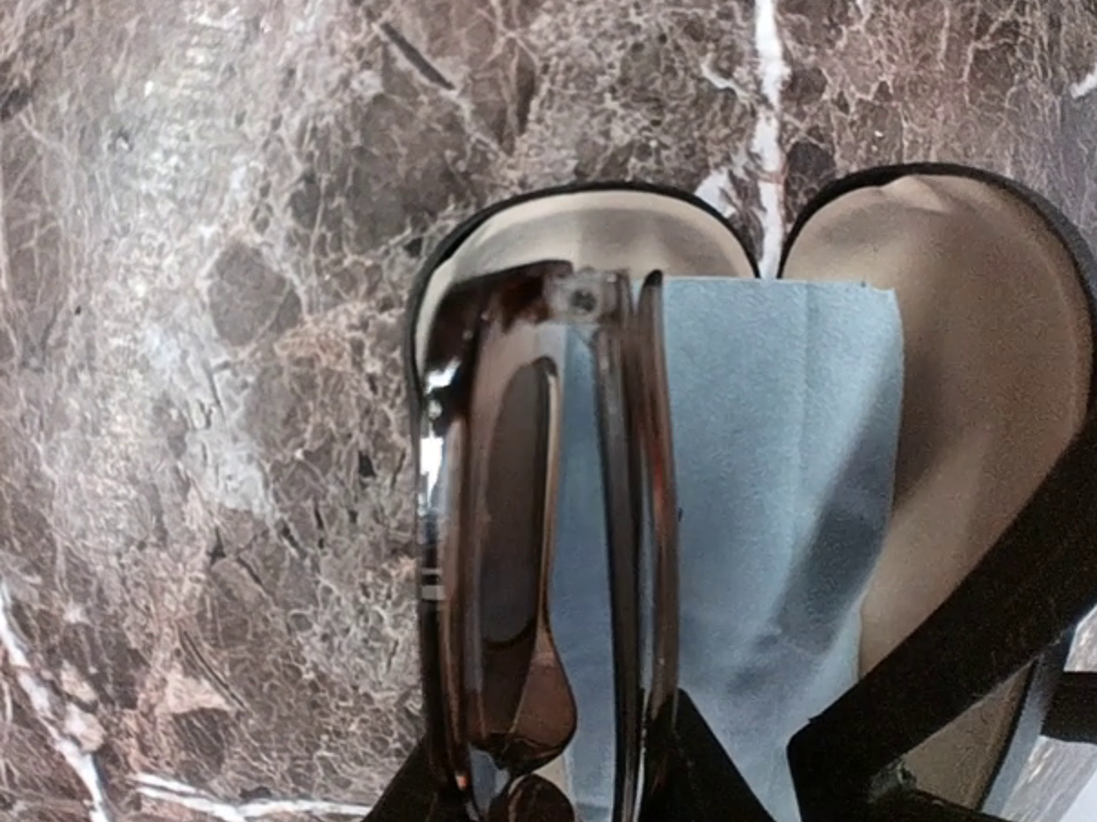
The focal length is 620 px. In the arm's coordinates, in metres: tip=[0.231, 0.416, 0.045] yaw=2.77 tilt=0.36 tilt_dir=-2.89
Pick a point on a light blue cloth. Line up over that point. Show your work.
Light blue cloth: at (786, 370)
Spot straight below the gripper: (523, 620)
Error right in the image ~ 0.035 m
Error up in the image ~ 0.056 m
Image right, in the arm's axes = (cos(yaw), sin(yaw)) = (cos(2.77), sin(2.77)) = (-0.932, 0.363)
Image up, in the arm's axes = (-sin(yaw), cos(yaw)) = (-0.363, -0.932)
Move = error right * image right + error up * image up = 0.035 * (-0.932, 0.363) + 0.056 * (-0.363, -0.932) = (-0.053, -0.039) m
New position = tip + move = (0.231, 0.416) + (-0.053, -0.039) = (0.178, 0.377) m
Length of the move = sqrt((-0.053)**2 + (-0.039)**2) = 0.066 m
Lined up already (within 0.02 m)? 0.066 >= 0.02, so no
